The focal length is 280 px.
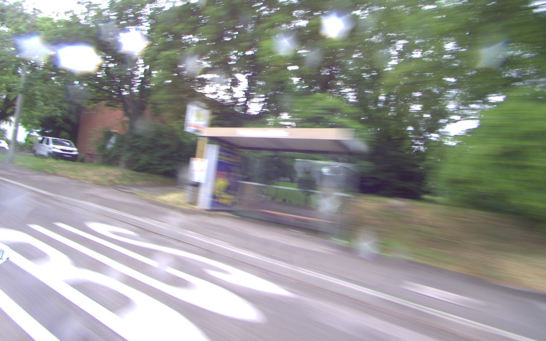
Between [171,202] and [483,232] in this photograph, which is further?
[171,202]

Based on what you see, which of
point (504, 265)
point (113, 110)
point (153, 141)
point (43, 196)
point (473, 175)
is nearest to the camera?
point (473, 175)

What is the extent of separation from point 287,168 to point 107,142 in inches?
633

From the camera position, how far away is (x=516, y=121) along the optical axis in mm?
5141

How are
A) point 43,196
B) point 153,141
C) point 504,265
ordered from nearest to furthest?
1. point 504,265
2. point 43,196
3. point 153,141

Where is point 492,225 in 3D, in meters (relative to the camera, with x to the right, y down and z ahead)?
(5.83, 1.22, 7.50)

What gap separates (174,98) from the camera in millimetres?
10816

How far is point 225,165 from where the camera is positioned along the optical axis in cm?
877

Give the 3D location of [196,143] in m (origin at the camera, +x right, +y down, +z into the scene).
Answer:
(-5.08, -2.16, 18.44)

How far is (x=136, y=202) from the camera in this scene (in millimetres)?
9399

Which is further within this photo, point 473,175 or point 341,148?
point 341,148

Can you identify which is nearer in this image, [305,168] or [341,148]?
[341,148]

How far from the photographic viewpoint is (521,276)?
5.58m

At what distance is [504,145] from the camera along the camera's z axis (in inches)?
201

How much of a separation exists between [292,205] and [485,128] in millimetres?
5773

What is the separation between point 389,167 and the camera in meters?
16.6

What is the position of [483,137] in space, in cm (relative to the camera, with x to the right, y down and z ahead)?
(404, -76, 541)

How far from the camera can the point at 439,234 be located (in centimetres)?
732

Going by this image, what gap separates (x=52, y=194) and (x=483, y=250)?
39.9 feet

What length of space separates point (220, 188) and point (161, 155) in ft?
32.7

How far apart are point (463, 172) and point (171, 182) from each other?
15499mm

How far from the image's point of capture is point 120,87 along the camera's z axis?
1582cm

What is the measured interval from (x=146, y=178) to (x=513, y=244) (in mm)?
16424
